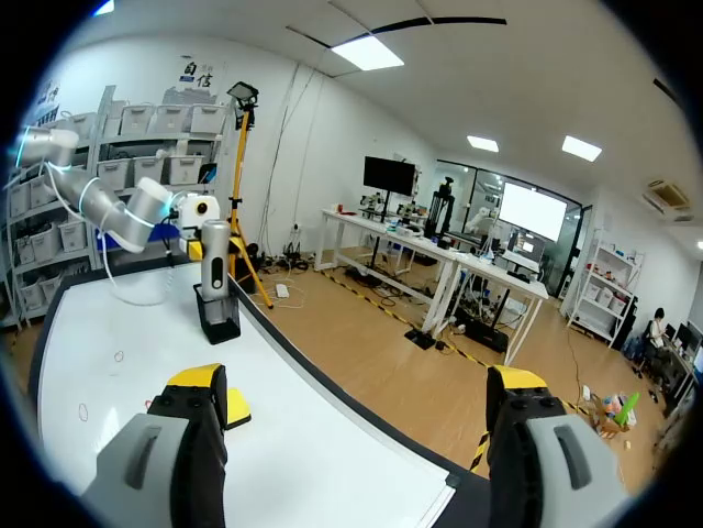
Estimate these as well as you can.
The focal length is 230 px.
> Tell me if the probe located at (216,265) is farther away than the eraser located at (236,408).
Yes.
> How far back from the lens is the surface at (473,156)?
The depth is 15.2 ft.
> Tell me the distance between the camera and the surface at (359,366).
The depth is 4.8 ft.
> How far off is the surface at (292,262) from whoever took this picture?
Maybe 9.1 ft.
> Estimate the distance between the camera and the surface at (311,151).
Depth: 9.0 ft.
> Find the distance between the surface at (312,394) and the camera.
Roughly 1.1 ft.
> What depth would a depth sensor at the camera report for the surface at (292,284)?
7.7 ft.
